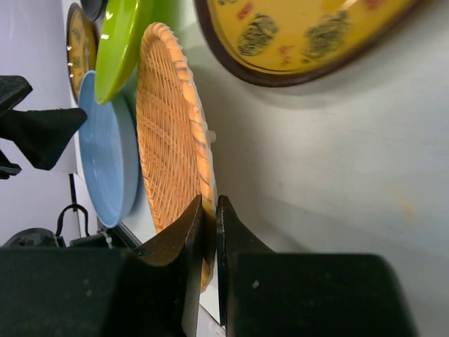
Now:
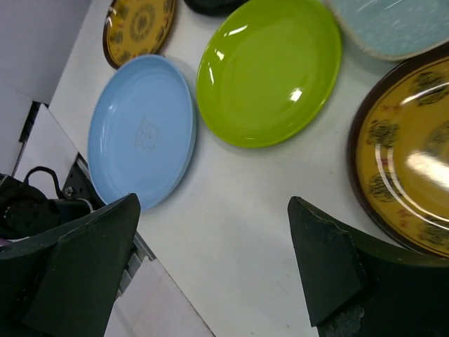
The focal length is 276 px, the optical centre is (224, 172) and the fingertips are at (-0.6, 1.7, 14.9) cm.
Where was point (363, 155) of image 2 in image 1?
[222, 19]
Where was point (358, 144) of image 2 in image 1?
[210, 12]
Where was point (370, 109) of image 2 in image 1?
out of view
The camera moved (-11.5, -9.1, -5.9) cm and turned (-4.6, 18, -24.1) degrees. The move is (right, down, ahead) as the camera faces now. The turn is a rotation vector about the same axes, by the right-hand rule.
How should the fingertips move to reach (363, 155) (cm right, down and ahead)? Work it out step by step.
In image 1: (222, 19)
Lens distortion: small
Corrected for the turn = (222, 19) rotated by (4.6, -18, 24.1) degrees = (206, -19)
Parallax in y = -19 - 155 = -174 px
Pixels from centre = -19 - 172 = -191 px
Depth = (focal length * move down - pixels from centre * move ahead) / parallax = (276 * (-9.1) - (-191) * (-5.9)) / (-174) = (-2511.6 - 1126.9) / (-174) = -3638.5 / (-174) = 20.9 cm
Right of the camera = (x - centre x) * depth / focal length = (363 - 224) * 20.9 / 276 = 10.5 cm
Down from the camera = (y - centre y) * depth / focal length = (155 - 172) * 20.9 / 276 = -1.3 cm
Offset = (right, down, depth) - fingertips = (10.5, -1.3, 20.9) - (-0.6, 1.7, 14.9) = (11.1, -3.0, 6.0) cm
Between the fingers? no
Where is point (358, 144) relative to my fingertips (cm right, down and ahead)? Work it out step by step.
In image 1: (210, 12)
Lens distortion: small
Corrected for the turn = (210, 12) rotated by (4.6, -18, 24.1) degrees = (198, -33)
Parallax in y = -33 - 144 = -177 px
Pixels from centre = -33 - 172 = -205 px
Depth = (focal length * move down - pixels from centre * move ahead) / parallax = (276 * (-9.1) - (-205) * (-5.9)) / (-177) = (-2511.6 - 1209.5) / (-177) = -3721.1 / (-177) = 21.0 cm
Right of the camera = (x - centre x) * depth / focal length = (358 - 224) * 21.0 / 276 = 10.2 cm
Down from the camera = (y - centre y) * depth / focal length = (144 - 172) * 21.0 / 276 = -2.1 cm
Offset = (right, down, depth) - fingertips = (10.2, -2.1, 21.0) - (-0.6, 1.7, 14.9) = (10.8, -3.8, 6.1) cm
Between the fingers? no
